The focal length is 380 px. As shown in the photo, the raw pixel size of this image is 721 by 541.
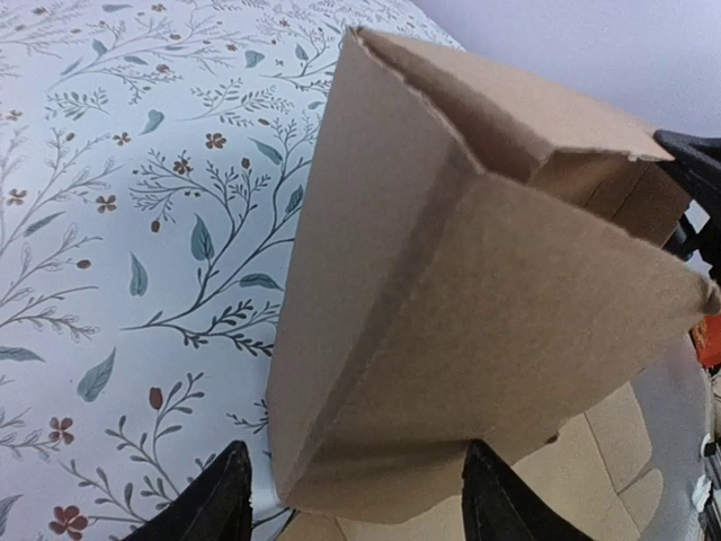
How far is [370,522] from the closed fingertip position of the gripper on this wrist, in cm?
13.3

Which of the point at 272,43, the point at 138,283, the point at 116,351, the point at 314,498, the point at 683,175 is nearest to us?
the point at 683,175

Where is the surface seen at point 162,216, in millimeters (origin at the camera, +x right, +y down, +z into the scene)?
(-119, -29, 214)

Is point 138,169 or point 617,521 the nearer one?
point 138,169

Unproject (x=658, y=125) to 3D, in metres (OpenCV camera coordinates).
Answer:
(0.521, -0.241, 0.494)

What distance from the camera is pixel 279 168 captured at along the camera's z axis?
0.901 ft

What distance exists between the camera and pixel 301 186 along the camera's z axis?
10.88 inches

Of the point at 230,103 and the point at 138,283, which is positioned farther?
the point at 230,103

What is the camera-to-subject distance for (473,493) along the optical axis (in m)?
0.083

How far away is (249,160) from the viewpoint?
0.264 meters

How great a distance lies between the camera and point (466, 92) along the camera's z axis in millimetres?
63

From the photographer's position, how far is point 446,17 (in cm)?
63.9

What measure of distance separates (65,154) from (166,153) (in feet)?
0.235

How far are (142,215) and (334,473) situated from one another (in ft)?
0.597

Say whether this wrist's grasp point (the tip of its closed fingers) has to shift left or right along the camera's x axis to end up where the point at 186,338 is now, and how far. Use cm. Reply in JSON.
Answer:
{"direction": "left", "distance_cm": 9.2}

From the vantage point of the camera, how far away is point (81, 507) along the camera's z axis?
0.125 meters

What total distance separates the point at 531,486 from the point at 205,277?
28.3 centimetres

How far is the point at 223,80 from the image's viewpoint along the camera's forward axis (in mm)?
289

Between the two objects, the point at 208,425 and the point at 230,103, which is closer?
the point at 208,425

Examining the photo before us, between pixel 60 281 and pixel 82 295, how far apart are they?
17 millimetres

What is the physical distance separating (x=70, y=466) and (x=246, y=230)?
6.80 inches

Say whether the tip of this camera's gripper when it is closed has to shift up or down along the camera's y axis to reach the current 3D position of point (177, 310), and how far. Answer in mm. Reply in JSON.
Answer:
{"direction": "up", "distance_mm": 28}

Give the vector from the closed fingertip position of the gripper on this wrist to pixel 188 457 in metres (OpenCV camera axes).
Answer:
(-0.085, 0.043, 0.071)

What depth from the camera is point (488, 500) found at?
7.3 cm

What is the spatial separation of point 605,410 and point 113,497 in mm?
432

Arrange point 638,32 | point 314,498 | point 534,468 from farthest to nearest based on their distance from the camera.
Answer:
point 638,32 > point 534,468 > point 314,498

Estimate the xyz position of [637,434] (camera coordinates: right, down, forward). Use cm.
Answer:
(33.7, 20.4, 34.7)
